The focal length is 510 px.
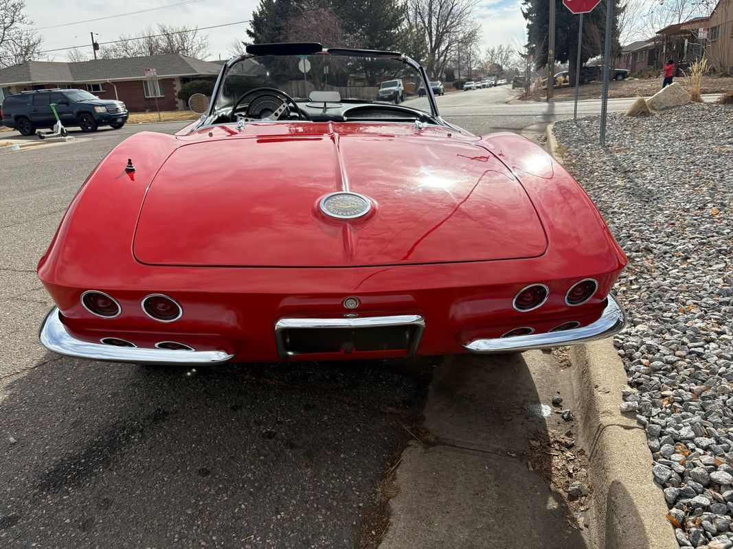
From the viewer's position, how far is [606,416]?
196 cm

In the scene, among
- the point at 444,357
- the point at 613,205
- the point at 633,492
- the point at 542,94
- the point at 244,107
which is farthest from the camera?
the point at 542,94

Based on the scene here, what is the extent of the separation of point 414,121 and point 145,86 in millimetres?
44119

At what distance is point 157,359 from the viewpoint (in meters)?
1.65

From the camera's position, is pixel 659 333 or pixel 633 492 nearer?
pixel 633 492

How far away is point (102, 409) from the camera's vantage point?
2207 mm

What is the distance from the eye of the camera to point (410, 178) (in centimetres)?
208

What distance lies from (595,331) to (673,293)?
138 centimetres

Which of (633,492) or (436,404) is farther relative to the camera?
(436,404)

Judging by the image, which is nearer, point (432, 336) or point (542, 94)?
point (432, 336)

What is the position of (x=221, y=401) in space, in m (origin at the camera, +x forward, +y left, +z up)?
(2.27, 0.65, -0.57)

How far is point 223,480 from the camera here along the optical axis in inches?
72.3

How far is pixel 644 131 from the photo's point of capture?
8789mm

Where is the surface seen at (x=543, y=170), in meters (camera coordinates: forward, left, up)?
(2.21, -0.77, 0.45)

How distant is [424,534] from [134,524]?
930mm

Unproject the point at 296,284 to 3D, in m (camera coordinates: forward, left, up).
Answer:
(1.60, 0.22, -0.03)

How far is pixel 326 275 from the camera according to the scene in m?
1.62

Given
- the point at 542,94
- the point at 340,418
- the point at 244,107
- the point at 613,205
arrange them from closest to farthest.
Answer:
the point at 340,418 < the point at 244,107 < the point at 613,205 < the point at 542,94

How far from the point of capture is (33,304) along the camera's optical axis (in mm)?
3229

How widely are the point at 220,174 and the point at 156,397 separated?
41.4 inches

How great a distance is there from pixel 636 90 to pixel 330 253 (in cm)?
2755

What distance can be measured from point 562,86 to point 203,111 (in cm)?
3919

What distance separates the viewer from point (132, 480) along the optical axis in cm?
182
